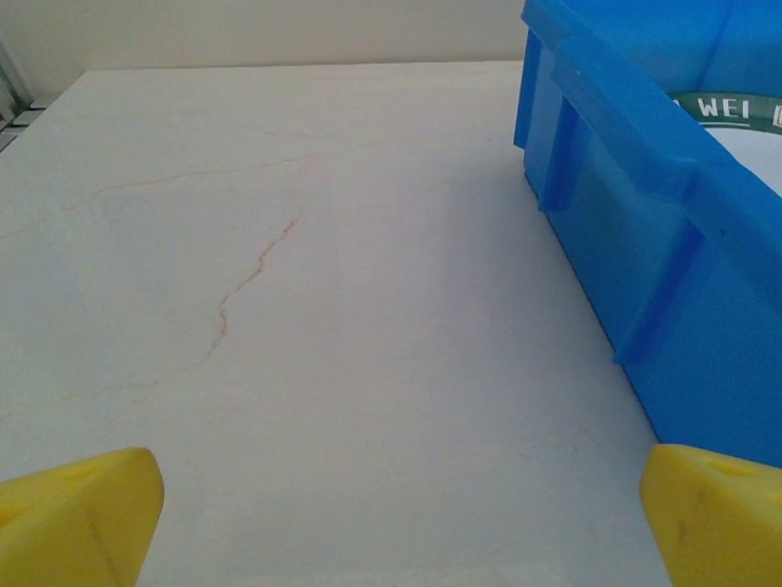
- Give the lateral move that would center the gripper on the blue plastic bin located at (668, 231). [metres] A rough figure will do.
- right by 0.08 m
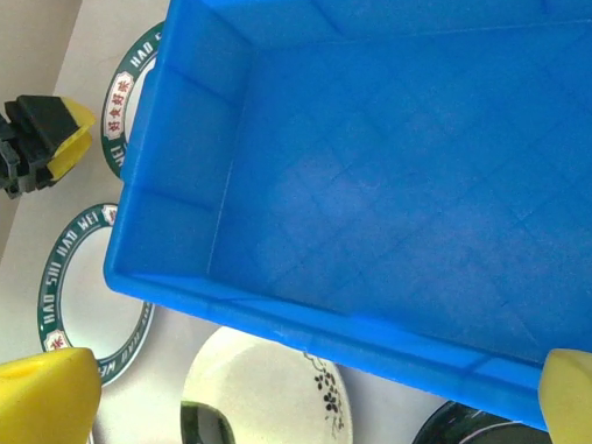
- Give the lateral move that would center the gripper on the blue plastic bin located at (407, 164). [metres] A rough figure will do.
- right by 0.06 m
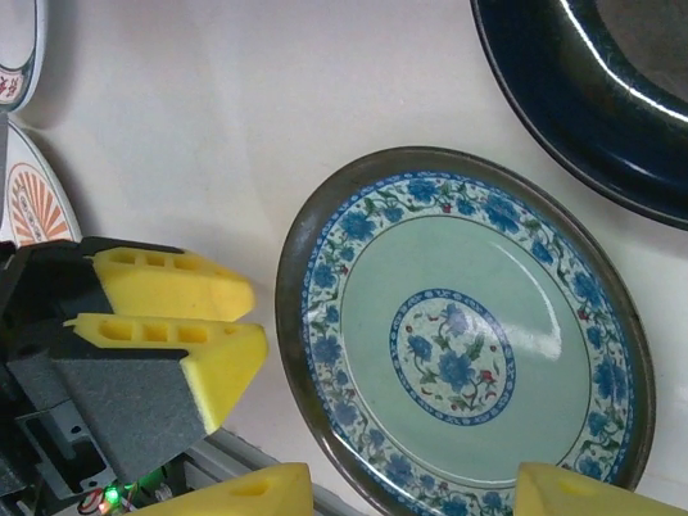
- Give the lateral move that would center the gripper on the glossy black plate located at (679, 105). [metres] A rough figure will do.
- right by 0.06 m
